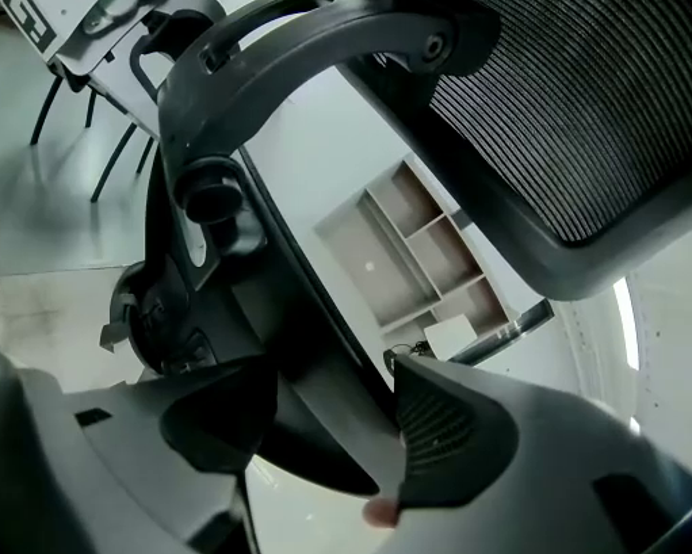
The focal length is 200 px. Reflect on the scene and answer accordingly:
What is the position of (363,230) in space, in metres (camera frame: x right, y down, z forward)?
(0.092, -0.234, 1.026)

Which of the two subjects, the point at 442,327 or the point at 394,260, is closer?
the point at 442,327

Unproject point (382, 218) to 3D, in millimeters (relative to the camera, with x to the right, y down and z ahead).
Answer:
(181, -281, 964)

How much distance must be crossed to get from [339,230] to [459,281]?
0.638 meters

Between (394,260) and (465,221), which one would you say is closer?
(465,221)

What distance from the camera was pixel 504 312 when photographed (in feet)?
2.647

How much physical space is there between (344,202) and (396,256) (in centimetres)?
36.5

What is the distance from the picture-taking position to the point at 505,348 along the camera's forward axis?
3.196 m

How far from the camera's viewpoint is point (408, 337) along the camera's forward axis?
3.095 ft

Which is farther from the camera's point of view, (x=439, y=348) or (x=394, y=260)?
(x=394, y=260)

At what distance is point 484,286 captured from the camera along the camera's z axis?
84.3 cm

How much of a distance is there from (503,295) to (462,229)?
357mm

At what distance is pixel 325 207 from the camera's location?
3.196ft

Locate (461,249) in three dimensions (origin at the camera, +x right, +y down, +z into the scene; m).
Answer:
(0.519, -0.114, 0.858)

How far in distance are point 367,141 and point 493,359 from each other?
4147 mm

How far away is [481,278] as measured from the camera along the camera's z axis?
31.52 inches

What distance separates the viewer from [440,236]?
0.883 meters

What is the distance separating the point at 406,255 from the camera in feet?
3.131

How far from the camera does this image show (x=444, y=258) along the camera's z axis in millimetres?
890

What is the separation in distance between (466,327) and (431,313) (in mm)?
179

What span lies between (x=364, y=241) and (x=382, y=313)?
0.376 m
